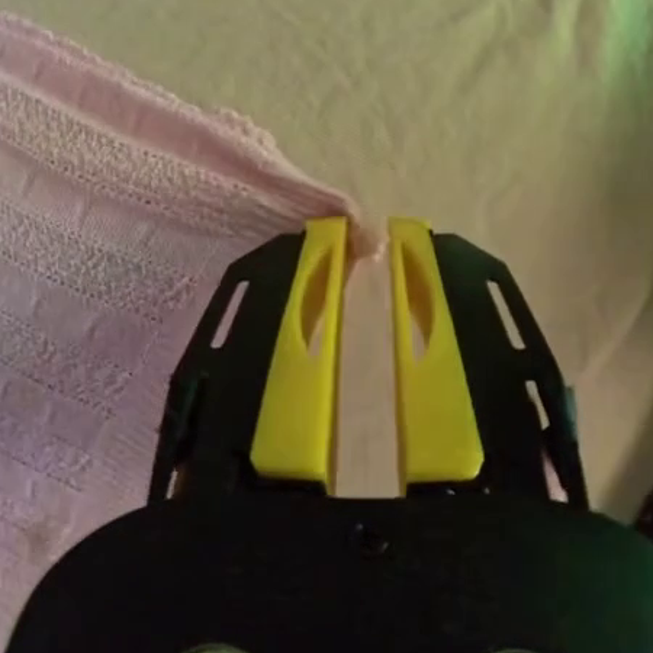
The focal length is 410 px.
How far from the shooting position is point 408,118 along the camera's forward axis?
167mm

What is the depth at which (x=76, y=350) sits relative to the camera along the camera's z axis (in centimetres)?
17.7

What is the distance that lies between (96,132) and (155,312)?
0.086 metres

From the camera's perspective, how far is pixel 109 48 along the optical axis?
0.496ft

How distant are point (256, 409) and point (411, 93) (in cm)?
16.0

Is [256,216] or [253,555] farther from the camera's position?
[256,216]

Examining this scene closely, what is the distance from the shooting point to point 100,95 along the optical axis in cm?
15.2

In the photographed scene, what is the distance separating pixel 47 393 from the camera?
7.13 inches

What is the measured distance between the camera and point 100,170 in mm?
158

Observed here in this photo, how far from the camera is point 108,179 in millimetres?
160

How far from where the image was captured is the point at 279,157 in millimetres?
167

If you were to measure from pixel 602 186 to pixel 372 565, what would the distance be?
219 mm

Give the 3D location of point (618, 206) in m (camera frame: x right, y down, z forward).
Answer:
(0.163, -0.059, 0.183)

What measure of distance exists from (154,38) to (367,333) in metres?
0.174

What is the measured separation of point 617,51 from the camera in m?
0.162

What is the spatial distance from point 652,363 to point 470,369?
0.714 feet

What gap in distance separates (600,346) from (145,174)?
24.9 centimetres

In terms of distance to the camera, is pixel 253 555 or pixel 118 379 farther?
pixel 118 379

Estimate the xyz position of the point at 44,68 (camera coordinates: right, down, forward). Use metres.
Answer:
(-0.148, -0.118, 0.150)

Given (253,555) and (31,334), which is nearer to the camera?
(253,555)

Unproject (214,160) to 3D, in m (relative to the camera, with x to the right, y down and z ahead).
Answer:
(-0.050, -0.069, 0.162)
